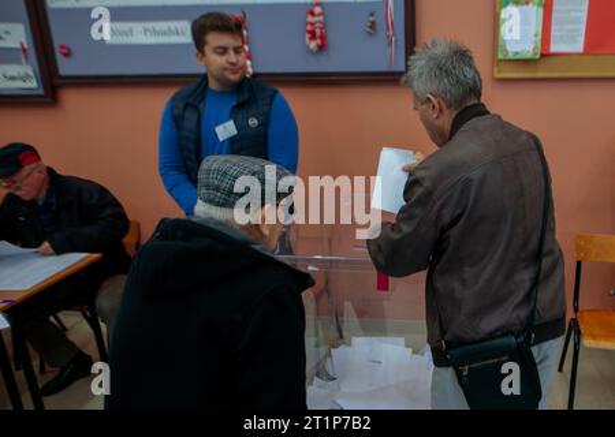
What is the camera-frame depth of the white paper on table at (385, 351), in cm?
233.2
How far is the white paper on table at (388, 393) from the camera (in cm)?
207.0
